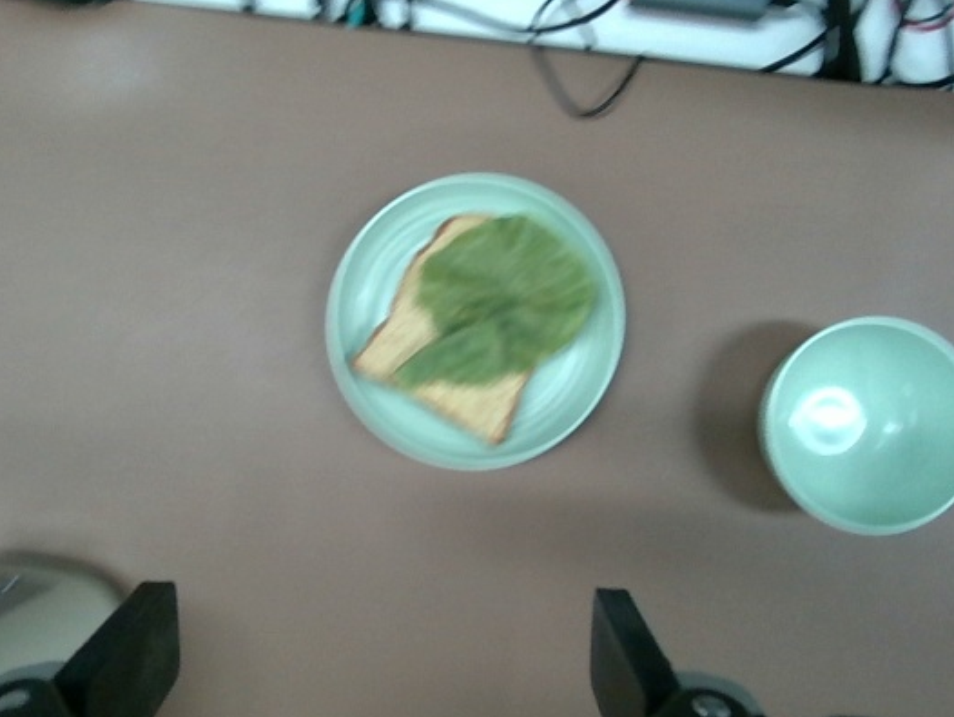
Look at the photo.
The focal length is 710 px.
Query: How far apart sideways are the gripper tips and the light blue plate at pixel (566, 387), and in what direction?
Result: 10.5 cm to the right
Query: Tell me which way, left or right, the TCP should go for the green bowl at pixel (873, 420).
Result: Right
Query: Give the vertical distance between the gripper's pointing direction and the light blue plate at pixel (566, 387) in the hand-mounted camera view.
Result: 1.4 cm up
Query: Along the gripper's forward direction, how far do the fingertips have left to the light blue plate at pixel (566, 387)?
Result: Roughly 32.8 cm
